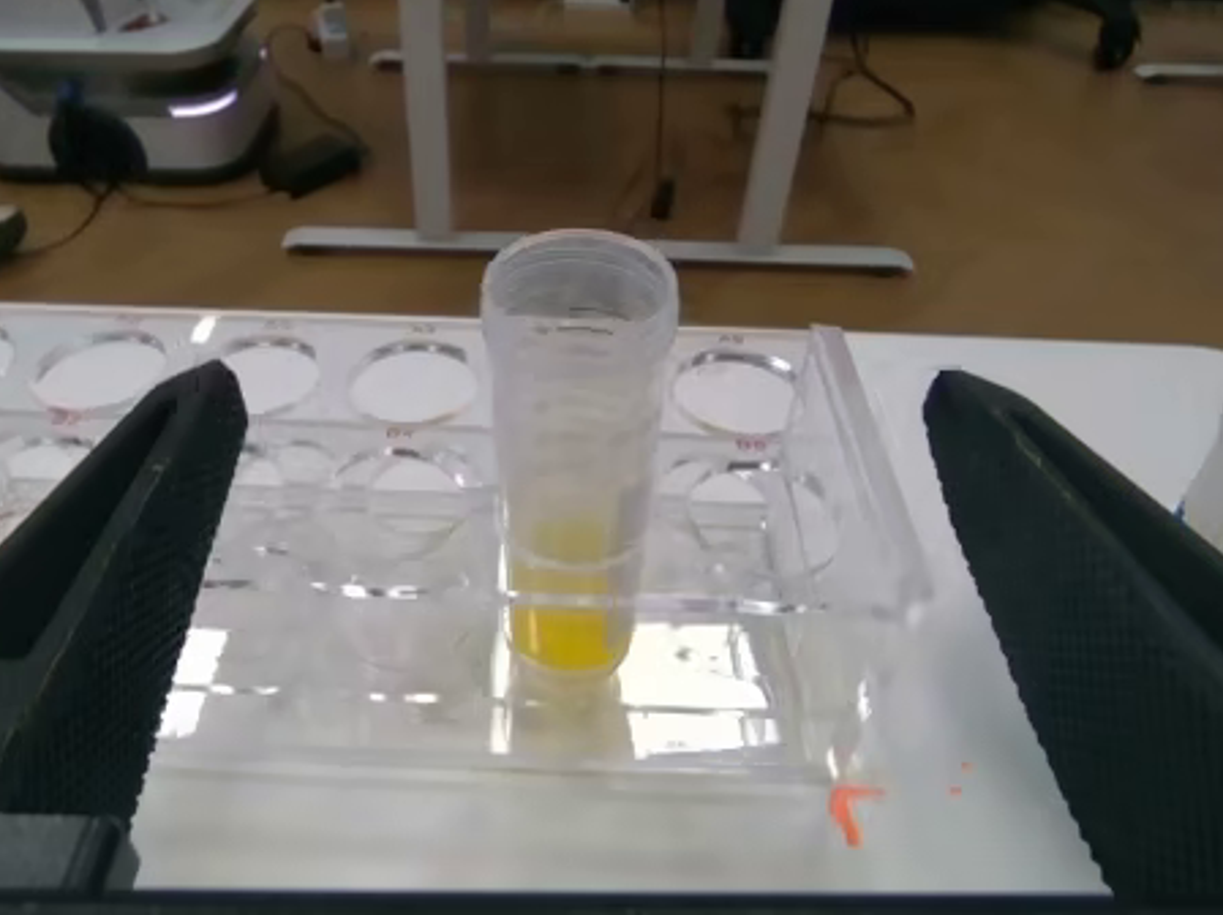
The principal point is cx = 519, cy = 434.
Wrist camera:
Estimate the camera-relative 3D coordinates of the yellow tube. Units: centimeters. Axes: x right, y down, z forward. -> (0.9, 0.3, 14.4)
